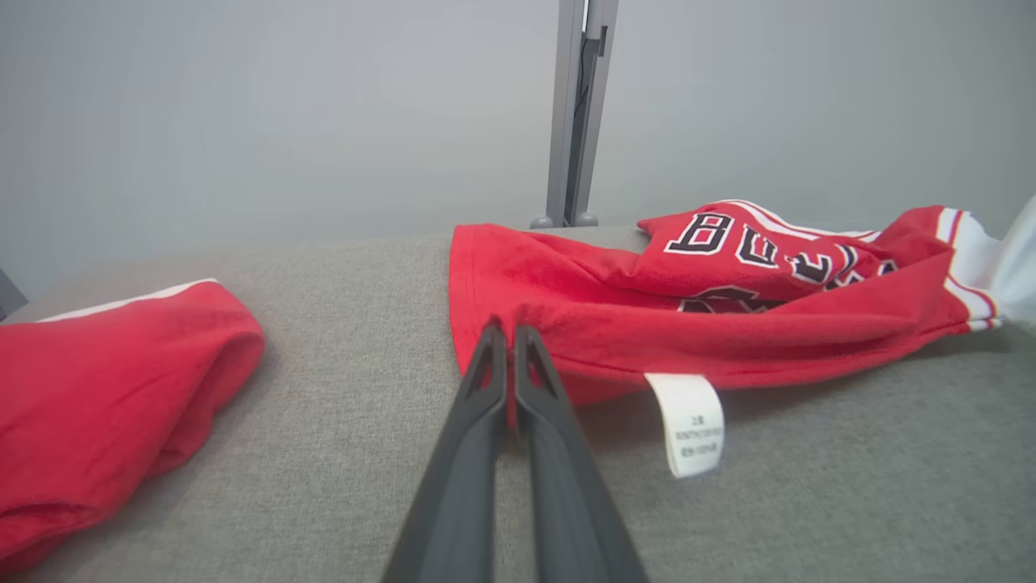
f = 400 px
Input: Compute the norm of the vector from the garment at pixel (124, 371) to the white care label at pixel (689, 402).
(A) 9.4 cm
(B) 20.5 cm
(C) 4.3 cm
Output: B
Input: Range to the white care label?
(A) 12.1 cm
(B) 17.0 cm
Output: A
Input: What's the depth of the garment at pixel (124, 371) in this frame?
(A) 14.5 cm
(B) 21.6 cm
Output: A
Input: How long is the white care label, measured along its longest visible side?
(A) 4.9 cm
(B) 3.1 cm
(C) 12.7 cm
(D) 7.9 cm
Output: B
